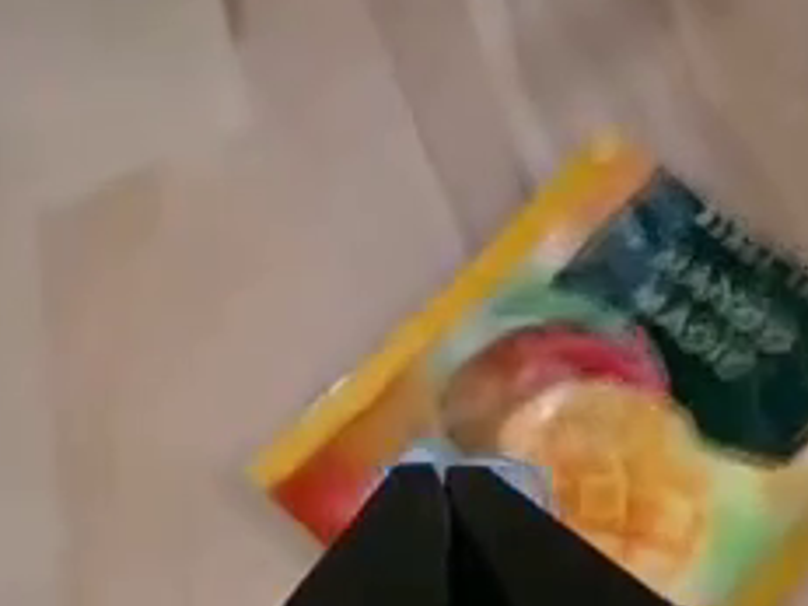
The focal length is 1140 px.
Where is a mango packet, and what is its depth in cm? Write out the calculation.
Pixel: (634, 352)
Edge pixels: (458, 278), (780, 600)
Apparent span = √((780 - 458)² + (600 - 278)²) = 455 px
Actual span ≈ 6.5 cm
Depth = focal length × actual span / apparent span = 1140 × 6.5 / 455 = 16.3 cm
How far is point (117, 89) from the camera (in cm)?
23.0
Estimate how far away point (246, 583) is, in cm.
16.7
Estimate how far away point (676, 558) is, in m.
0.146
